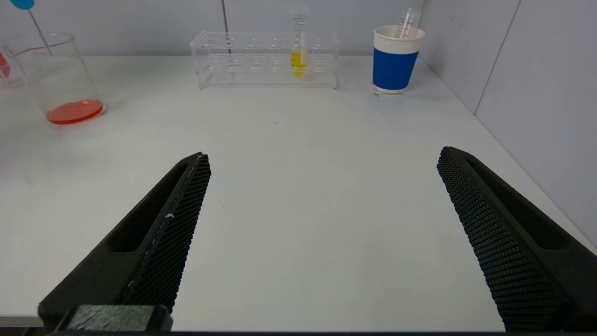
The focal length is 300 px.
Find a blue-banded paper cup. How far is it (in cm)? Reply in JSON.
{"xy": [397, 50], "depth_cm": 45.0}
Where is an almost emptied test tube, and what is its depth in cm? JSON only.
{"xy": [299, 57], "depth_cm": 49.6}
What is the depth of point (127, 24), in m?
0.630
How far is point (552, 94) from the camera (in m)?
0.304
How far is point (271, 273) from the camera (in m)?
0.243
